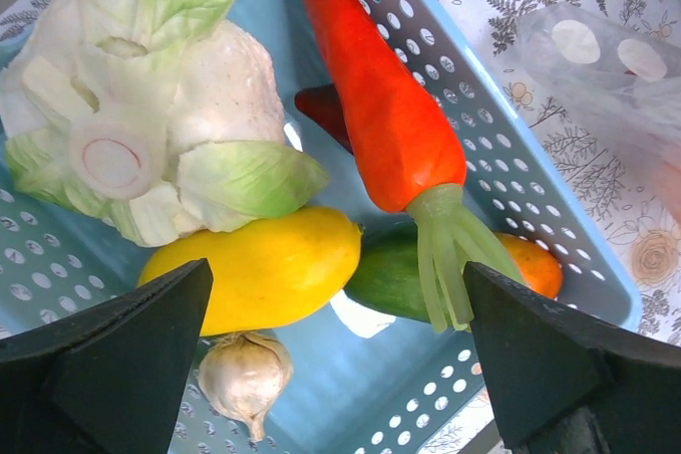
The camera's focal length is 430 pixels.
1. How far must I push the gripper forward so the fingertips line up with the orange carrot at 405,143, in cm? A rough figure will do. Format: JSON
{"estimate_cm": 4}
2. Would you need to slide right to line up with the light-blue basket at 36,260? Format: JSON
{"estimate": false}
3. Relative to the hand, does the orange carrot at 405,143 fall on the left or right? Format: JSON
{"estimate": "right"}
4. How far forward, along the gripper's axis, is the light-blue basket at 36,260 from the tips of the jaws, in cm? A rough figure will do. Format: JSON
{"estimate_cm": 3}
